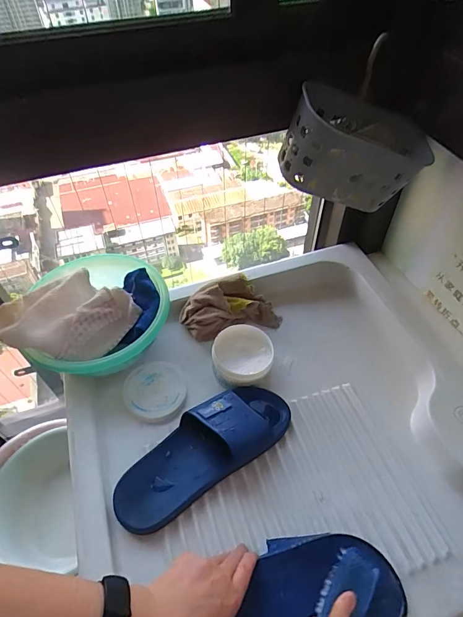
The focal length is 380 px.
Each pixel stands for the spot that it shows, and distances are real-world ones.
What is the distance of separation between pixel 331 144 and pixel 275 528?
0.49 m

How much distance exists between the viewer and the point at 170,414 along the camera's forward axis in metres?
0.56

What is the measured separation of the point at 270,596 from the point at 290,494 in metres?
0.12

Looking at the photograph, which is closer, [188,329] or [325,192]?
[325,192]

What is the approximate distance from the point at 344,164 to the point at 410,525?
1.580 ft

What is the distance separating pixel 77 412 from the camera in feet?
3.28

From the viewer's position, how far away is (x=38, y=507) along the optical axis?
919 mm

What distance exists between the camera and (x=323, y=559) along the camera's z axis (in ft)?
1.44

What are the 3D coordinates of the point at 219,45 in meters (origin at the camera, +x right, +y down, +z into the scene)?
(-0.016, -0.345, 0.504)

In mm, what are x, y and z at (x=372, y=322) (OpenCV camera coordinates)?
(243, 24, 661)

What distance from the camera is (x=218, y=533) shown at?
18.65 inches

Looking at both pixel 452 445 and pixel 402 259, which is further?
pixel 402 259

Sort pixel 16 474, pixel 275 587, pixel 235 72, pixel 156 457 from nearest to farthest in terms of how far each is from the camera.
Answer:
pixel 275 587, pixel 156 457, pixel 235 72, pixel 16 474

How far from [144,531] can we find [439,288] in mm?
583

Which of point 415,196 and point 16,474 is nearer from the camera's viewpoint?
point 415,196

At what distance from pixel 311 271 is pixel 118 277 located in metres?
0.36

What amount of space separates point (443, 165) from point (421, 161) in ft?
0.27

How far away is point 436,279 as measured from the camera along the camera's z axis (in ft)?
2.15

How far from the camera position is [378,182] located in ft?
1.80

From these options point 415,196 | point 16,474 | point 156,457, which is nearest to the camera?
point 156,457

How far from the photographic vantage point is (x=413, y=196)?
0.68 meters

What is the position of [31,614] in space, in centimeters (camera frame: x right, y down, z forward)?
(-14.5, 22.3, 27.9)

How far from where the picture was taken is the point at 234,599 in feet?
1.21
